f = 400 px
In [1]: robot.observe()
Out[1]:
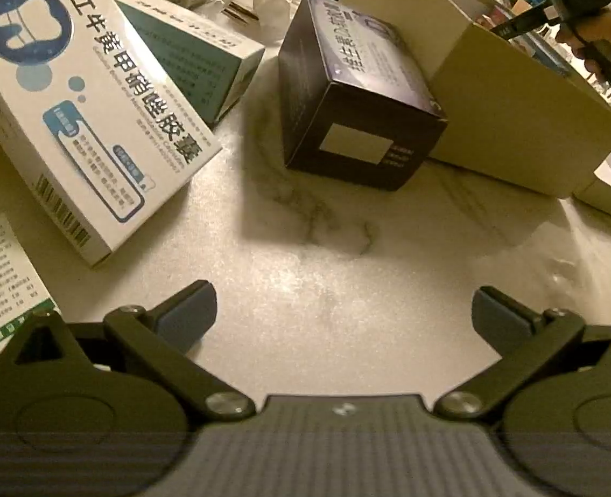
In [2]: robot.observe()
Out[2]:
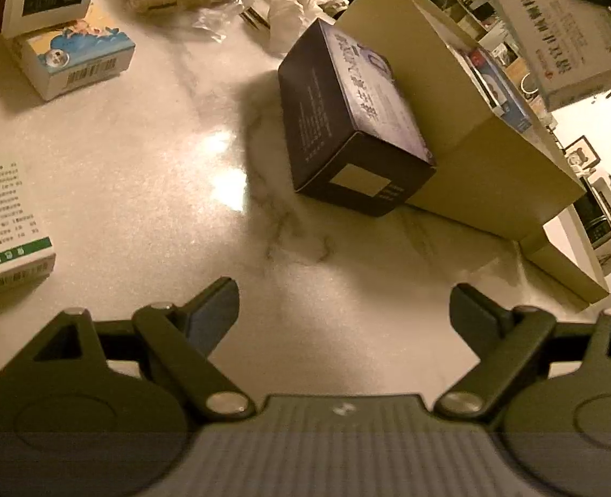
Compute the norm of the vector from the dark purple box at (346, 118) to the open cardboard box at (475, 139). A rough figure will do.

approx 11 cm

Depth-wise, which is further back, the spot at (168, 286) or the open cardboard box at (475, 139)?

The open cardboard box at (475, 139) is deeper.

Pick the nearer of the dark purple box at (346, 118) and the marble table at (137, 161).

Looks like the marble table.

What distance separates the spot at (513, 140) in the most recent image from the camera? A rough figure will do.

Looks like 28 cm.

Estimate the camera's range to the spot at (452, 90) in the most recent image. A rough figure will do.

I'd estimate 28 cm.

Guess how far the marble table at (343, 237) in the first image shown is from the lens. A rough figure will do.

The depth is 22 cm.

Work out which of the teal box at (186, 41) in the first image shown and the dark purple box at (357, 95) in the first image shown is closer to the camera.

The closer one is the teal box.

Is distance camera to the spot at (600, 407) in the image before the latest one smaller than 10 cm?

yes

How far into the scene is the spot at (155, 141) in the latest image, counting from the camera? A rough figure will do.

Roughly 21 cm from the viewpoint.

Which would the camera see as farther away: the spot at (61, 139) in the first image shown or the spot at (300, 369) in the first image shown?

The spot at (300, 369) in the first image shown is the more distant one.

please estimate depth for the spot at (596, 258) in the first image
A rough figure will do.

About 33 cm from the camera.

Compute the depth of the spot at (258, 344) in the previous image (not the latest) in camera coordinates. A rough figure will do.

Its depth is about 17 cm.

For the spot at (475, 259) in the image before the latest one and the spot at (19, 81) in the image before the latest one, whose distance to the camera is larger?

The farther one is the spot at (475, 259) in the image before the latest one.

